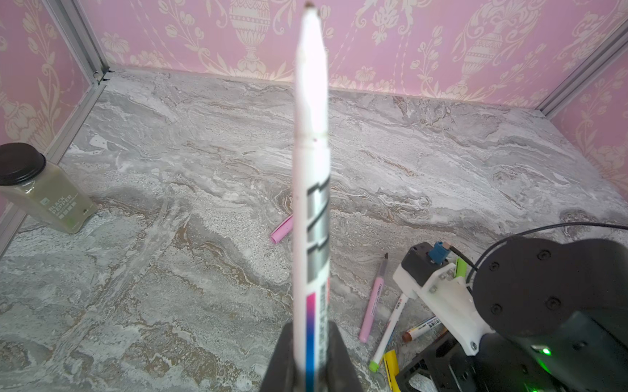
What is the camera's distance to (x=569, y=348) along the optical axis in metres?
0.12

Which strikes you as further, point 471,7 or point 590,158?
point 590,158

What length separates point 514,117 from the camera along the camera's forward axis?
68.0 centimetres

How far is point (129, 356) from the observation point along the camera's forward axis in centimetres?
25.3

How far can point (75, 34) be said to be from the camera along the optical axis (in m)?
0.46

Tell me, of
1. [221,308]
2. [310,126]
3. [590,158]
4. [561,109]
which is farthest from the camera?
[561,109]

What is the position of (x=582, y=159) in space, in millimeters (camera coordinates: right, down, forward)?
(677, -87, 621)

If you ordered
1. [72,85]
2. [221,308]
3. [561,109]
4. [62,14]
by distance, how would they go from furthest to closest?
[561,109] → [72,85] → [62,14] → [221,308]

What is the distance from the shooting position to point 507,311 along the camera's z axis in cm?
13.7

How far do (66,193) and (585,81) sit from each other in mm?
1130

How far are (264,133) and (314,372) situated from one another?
0.44m

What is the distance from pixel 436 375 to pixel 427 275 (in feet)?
0.25

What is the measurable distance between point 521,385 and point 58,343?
416 millimetres

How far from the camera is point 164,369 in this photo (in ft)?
0.83

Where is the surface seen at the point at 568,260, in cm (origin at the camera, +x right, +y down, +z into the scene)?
(13.0, 3.1, 12.6)

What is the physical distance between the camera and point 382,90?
65.7 cm

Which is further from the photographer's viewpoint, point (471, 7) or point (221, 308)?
point (471, 7)

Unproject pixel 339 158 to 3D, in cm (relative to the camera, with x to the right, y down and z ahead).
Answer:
(4.8, -6.8, 47.1)

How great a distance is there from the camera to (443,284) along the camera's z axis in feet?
0.78

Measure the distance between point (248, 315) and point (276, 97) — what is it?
0.42 m

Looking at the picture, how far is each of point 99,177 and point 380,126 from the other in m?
0.52

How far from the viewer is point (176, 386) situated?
247 mm
